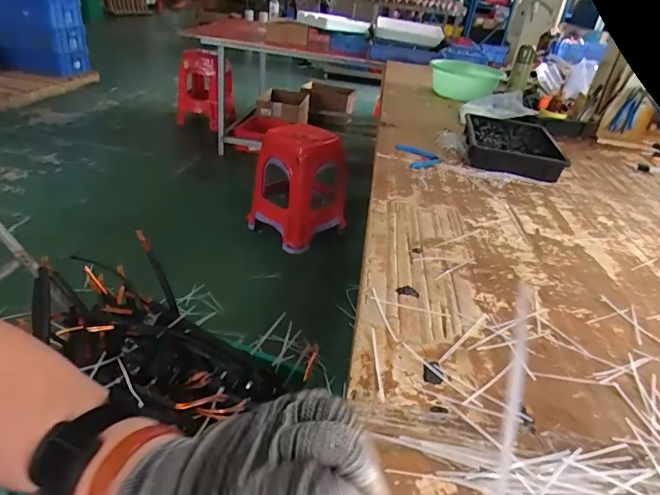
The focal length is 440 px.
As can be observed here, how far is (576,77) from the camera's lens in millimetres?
1874

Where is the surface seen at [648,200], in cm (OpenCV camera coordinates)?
(79.6, -11.7, 110.8)

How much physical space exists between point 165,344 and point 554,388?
73.5 cm

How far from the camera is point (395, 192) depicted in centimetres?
96.4

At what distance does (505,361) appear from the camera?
1.795 ft

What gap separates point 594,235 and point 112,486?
94.4 cm

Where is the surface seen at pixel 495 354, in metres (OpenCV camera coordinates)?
(0.208, 0.135, 0.556)

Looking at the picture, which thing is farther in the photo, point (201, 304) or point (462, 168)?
point (201, 304)

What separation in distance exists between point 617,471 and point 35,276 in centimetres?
115.7

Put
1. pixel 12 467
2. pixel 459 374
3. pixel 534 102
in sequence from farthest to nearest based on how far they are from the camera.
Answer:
pixel 534 102, pixel 459 374, pixel 12 467

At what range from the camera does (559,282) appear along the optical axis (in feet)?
2.393

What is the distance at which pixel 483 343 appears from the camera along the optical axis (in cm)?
57.0

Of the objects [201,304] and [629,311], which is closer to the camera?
[629,311]

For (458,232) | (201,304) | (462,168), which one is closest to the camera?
(458,232)

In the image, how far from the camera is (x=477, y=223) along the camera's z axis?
2.878ft

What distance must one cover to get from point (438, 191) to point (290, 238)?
1041 millimetres

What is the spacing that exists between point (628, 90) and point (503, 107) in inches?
15.97

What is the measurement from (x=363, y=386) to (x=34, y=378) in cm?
31.2

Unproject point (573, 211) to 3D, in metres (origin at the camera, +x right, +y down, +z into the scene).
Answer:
(0.543, -0.080, 0.992)

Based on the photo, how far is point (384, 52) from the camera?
8.505ft

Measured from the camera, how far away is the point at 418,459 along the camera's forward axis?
0.427 metres

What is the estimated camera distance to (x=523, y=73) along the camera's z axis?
1.670 m

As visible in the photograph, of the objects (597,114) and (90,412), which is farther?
(597,114)
